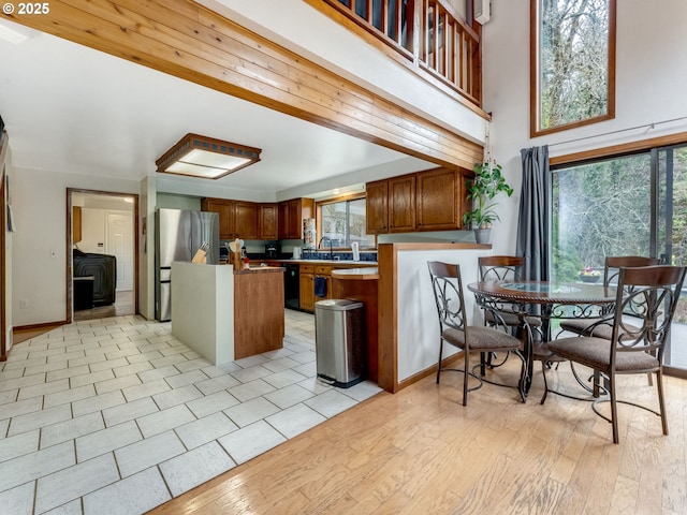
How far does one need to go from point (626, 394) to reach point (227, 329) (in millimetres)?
3365

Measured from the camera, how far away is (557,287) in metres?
2.50

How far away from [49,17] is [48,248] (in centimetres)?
482

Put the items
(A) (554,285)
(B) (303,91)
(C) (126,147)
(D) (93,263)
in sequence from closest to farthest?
(B) (303,91)
(A) (554,285)
(C) (126,147)
(D) (93,263)

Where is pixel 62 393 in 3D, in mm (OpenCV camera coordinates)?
(-2173, 1051, 2482)

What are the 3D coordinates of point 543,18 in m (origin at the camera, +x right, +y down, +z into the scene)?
(2.16, -2.58, 3.47)

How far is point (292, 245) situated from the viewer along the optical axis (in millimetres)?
6879

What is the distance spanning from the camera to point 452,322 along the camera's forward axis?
102 inches

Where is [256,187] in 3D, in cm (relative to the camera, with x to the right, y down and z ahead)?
(-172, -138, 630)

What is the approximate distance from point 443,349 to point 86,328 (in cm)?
487

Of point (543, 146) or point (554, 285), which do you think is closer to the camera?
point (554, 285)

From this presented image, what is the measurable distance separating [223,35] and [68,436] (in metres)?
2.45

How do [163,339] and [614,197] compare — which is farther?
[163,339]

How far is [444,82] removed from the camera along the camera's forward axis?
3021 mm

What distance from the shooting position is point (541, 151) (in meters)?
3.31

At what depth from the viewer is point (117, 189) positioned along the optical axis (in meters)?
5.30

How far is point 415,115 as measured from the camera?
9.27 ft

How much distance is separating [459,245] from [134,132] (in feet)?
11.5

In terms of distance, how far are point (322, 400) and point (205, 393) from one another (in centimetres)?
92

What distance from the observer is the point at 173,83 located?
2.34 metres

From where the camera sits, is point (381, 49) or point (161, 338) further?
point (161, 338)

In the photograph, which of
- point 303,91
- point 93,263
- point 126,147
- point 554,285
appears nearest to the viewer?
point 303,91

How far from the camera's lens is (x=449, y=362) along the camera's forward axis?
10.1ft
